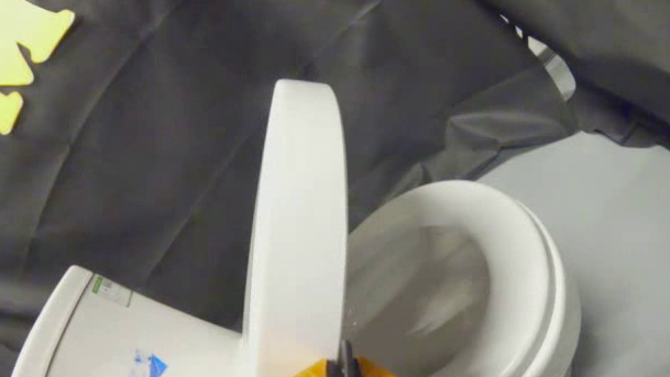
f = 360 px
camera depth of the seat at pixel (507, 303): 9.8 in.
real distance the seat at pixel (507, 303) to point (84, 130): 36.8 in.
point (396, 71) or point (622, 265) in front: Point (622, 265).
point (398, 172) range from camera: 40.5 in.
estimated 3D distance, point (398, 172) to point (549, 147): 17.4 in.
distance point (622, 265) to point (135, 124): 42.2 in.
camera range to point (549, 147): 31.2 in.
